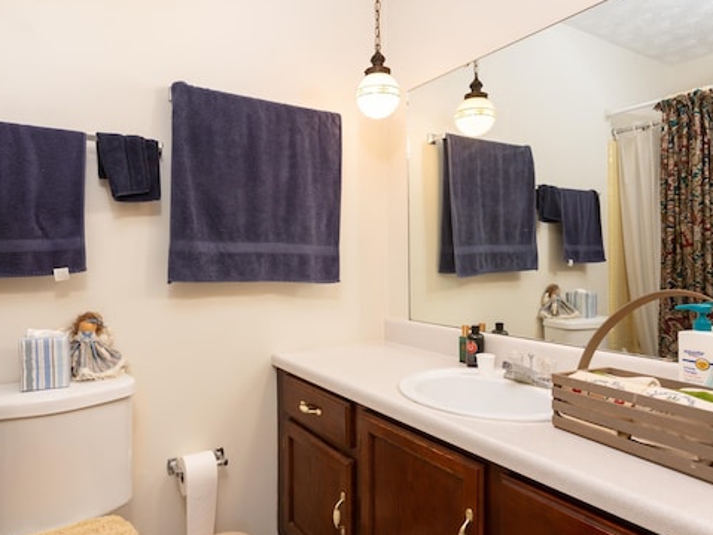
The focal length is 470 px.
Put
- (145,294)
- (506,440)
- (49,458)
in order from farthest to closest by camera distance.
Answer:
(145,294)
(49,458)
(506,440)

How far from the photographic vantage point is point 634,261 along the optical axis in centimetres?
133

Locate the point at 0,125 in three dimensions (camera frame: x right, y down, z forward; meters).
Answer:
(-0.98, -0.39, 1.23)

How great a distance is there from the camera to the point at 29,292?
4.35 feet

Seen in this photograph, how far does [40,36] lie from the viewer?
133 cm

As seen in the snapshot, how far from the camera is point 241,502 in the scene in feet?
5.64

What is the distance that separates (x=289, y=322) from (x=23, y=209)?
952 millimetres

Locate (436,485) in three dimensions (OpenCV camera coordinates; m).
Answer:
(0.18, 0.49, 1.09)

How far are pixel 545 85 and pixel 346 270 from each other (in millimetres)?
967

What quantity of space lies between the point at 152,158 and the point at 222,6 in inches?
25.0

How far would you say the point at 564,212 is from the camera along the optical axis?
150 cm

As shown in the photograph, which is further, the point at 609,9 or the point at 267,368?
the point at 267,368

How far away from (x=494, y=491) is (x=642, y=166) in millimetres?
926

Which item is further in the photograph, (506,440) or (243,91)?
(243,91)

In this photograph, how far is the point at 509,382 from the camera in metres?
1.40

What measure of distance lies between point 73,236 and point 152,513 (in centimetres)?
94

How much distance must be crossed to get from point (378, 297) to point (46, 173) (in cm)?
132

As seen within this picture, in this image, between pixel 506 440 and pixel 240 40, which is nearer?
pixel 506 440

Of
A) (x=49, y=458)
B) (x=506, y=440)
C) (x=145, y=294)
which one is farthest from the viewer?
(x=145, y=294)

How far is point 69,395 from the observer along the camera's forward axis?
3.95 feet

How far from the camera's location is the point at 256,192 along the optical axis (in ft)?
5.44

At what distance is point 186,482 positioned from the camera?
1501 mm

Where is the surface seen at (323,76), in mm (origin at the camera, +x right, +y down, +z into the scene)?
(-136, -764, 1888)
